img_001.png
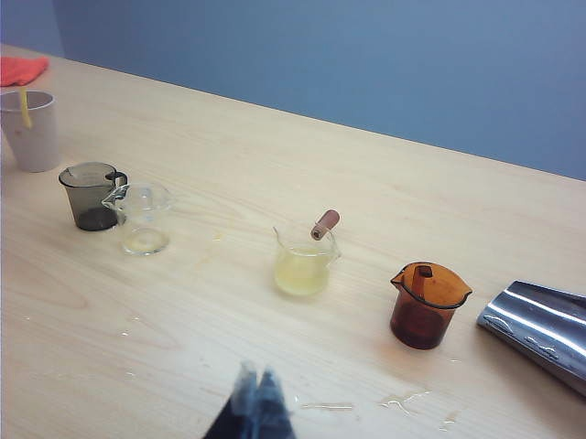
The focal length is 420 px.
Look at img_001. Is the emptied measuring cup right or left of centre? right
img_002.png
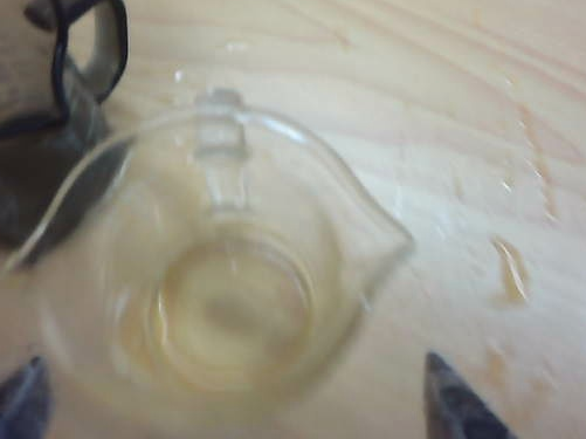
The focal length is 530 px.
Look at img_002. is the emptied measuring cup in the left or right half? left
